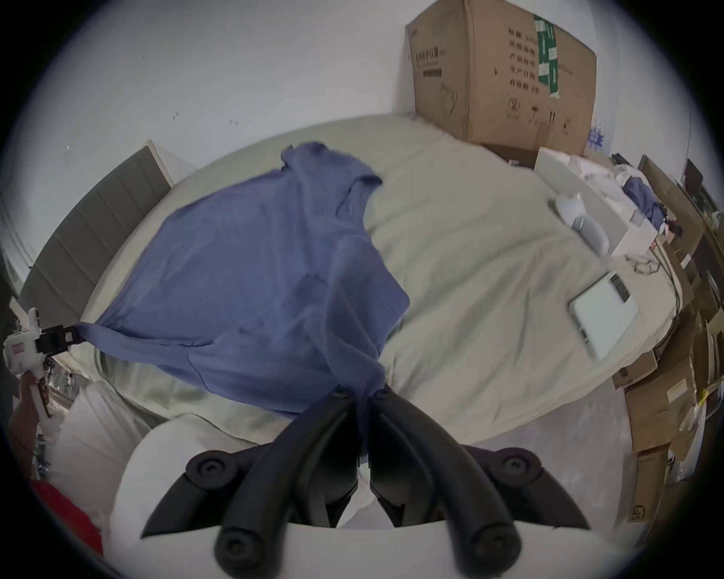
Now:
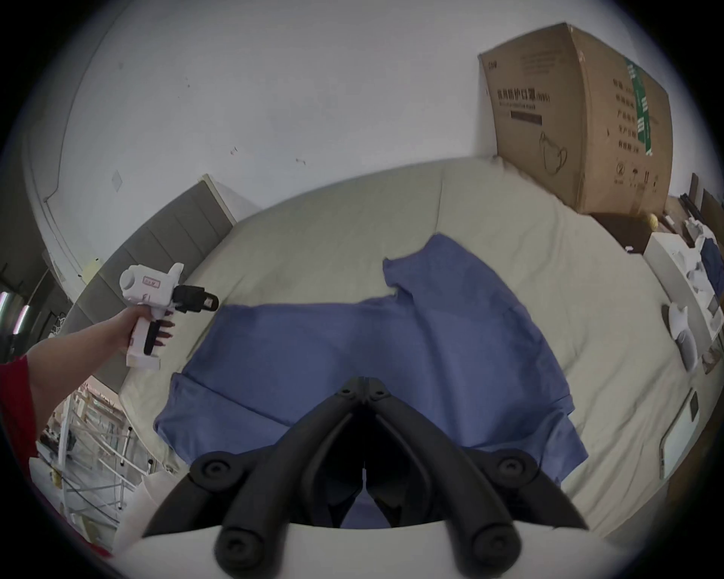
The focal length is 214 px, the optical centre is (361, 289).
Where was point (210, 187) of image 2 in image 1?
[153, 152]
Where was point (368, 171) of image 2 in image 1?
[293, 128]
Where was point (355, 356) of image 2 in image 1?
[233, 226]
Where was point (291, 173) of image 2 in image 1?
[225, 133]
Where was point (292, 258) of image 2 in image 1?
[211, 191]
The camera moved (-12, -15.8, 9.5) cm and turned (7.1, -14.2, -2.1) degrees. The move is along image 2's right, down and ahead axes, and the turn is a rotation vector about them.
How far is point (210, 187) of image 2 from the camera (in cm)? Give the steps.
Same point in image 1: (153, 152)
Lens distortion: too large to triangulate
Estimated depth ≈ 97.7 cm
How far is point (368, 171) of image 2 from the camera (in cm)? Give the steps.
Same point in image 1: (293, 128)
Lens distortion: too large to triangulate
Estimated depth ≈ 91.9 cm
